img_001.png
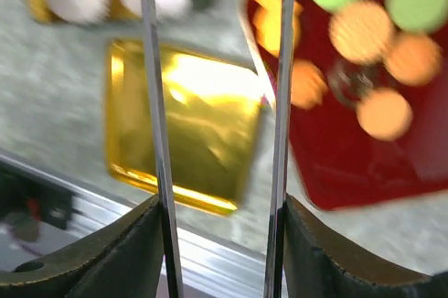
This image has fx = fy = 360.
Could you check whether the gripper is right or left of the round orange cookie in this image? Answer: Left.
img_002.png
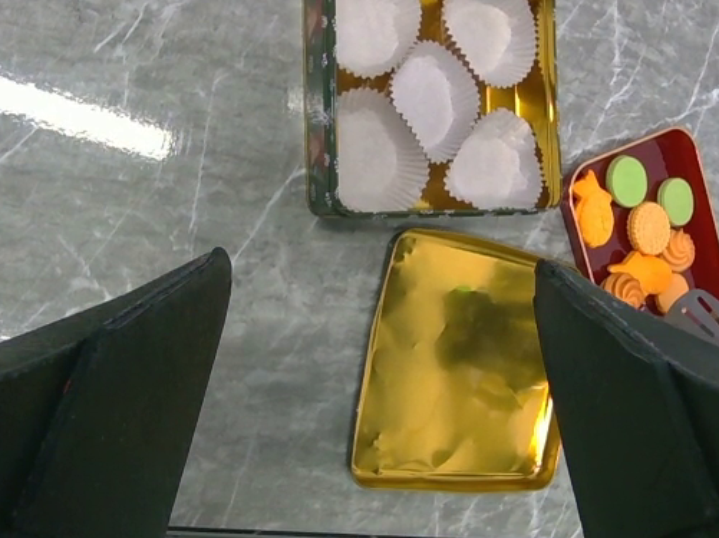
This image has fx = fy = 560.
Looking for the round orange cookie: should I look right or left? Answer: Right.
